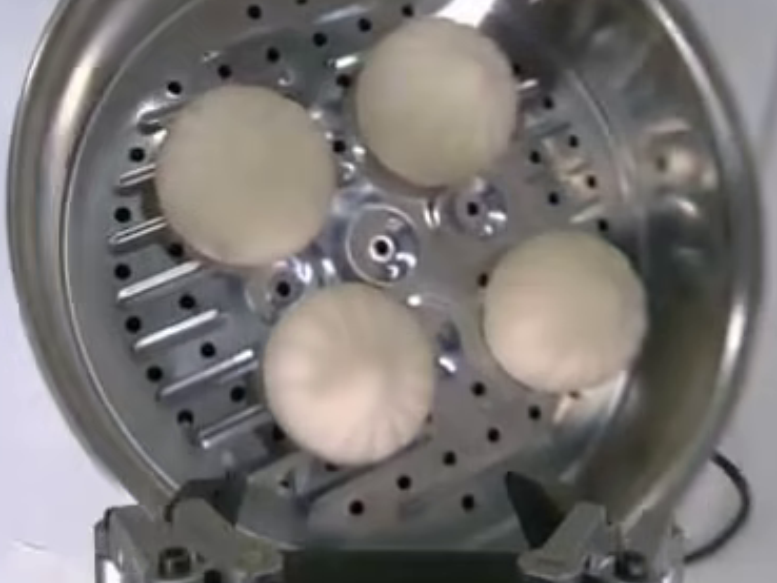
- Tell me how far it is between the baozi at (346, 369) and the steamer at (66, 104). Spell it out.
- One hundred forty-three millimetres.
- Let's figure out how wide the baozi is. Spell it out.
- Sixty-eight millimetres.
